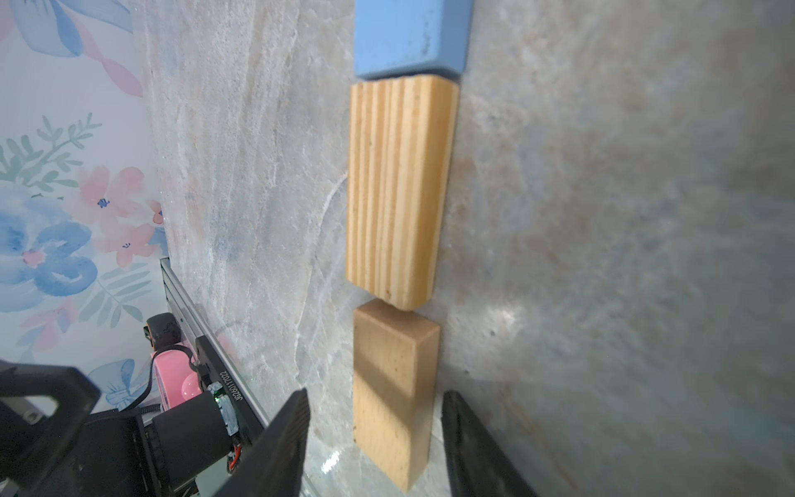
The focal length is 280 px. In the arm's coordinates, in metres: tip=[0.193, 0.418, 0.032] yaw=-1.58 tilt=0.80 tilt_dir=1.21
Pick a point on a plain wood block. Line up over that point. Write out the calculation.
Plain wood block: at (394, 396)
Where the gripper would land: (390, 400)
Gap right in the image ~ 0.001 m
Gap up in the image ~ 0.002 m
Image right, in the arm's axes = (cos(yaw), sin(yaw)) = (cos(-1.58), sin(-1.58)) = (-0.009, -1.000)
Image up, in the arm's axes = (-sin(yaw), cos(yaw)) = (1.000, -0.009)
Move = gap right * image right + gap up * image up = 0.001 * (-0.009, -1.000) + 0.002 * (1.000, -0.009) = (0.002, -0.001) m
Goal = tip + move = (0.193, 0.418) + (0.002, -0.001) = (0.195, 0.417) m
Length of the move = sqrt(0.002**2 + (-0.001)**2) = 0.002 m
Lined up to begin with (within 0.02 m)? 0.002 < 0.02, so yes
